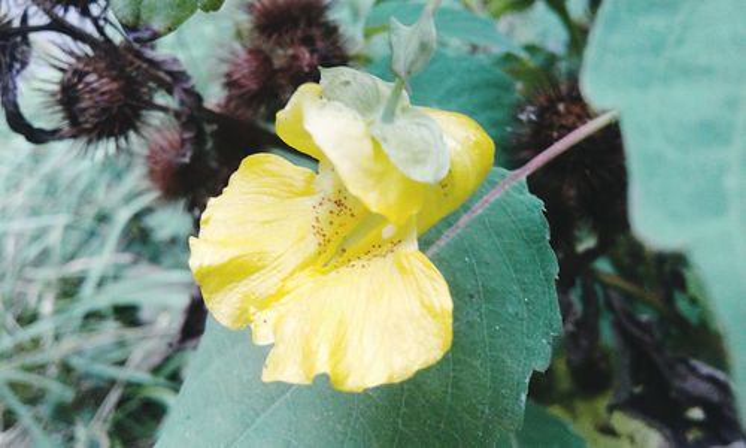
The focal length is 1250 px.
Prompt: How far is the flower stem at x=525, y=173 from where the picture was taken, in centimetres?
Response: 16.0cm

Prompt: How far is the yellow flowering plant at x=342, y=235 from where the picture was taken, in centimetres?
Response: 14.6cm

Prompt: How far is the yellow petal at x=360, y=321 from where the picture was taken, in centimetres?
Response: 13.4cm

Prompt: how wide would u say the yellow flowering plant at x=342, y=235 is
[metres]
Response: 0.027m

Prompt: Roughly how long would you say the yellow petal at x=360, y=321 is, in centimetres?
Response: 2.2cm

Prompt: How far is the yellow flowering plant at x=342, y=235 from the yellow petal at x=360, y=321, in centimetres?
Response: 1.5cm

